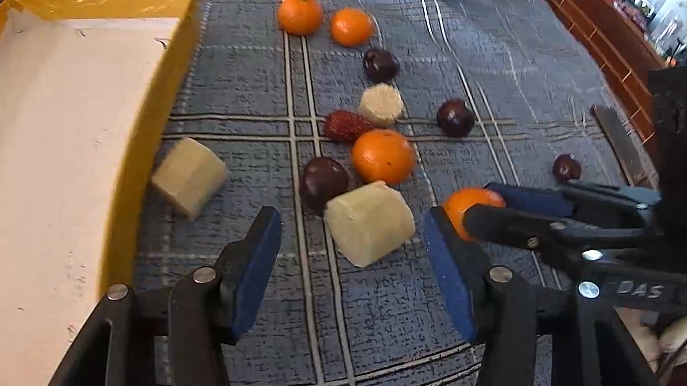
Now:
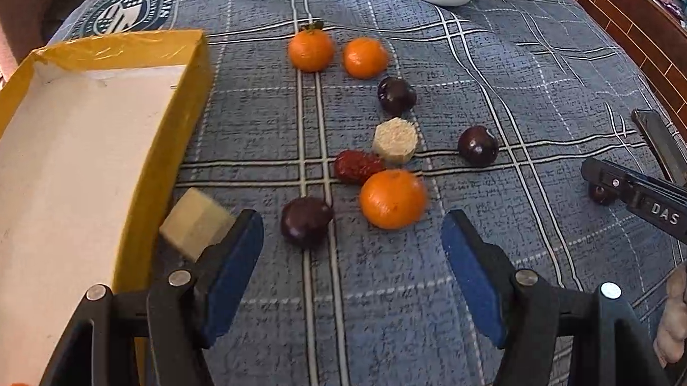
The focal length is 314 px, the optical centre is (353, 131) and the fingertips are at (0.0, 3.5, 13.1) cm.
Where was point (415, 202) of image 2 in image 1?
[406, 160]
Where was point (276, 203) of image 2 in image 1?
[267, 157]
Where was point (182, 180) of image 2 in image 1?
[169, 132]
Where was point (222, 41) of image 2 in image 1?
out of view
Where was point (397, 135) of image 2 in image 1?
[384, 99]
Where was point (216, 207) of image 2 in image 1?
[212, 160]
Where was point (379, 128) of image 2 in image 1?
[366, 92]
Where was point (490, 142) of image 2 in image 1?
[466, 115]
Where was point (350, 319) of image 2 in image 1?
[344, 273]
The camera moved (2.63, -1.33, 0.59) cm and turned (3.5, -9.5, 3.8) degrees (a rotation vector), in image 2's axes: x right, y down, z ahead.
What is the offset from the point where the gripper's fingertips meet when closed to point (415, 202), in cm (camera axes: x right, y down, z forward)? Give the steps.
In image 1: (406, 160)
Lens distortion: small
Corrected for the turn = (406, 160) rotated by (-3.5, 9.5, -3.8) degrees = (465, 176)
Parallax in x = 465 - 415 = 50 px
Pixels from centre = 465 - 353 = 112 px
Depth = (focal length * move right - pixels from centre * move ahead) / parallax = (314 * 2.63 - 112 * 0.59) / 50 = (825.82 - 66.08) / 50 = 759.74 / 50 = 15.2 cm
Right of the camera ≈ 3.1 cm
Down from the camera ≈ 3.6 cm
Offset = (right, down, depth) - fingertips = (3.1, 3.6, 15.2) - (0.0, 3.5, 13.1) = (3.1, 0.1, 2.1) cm
Between the fingers? no
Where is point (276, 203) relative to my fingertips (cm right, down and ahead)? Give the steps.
In image 1: (267, 157)
Lens distortion: small
Corrected for the turn = (267, 157) rotated by (-3.5, 9.5, -3.8) degrees = (323, 179)
Parallax in x = 323 - 276 = 47 px
Pixels from centre = 323 - 353 = -30 px
Depth = (focal length * move right - pixels from centre * move ahead) / parallax = (314 * 2.63 - (-30) * 0.59) / 47 = (825.82 - (-17.7)) / 47 = 843.52 / 47 = 17.9 cm
Right of the camera ≈ -4.6 cm
Down from the camera ≈ 4.3 cm
Offset = (right, down, depth) - fingertips = (-4.6, 4.3, 17.9) - (0.0, 3.5, 13.1) = (-4.6, 0.8, 4.8) cm
Between the fingers? no
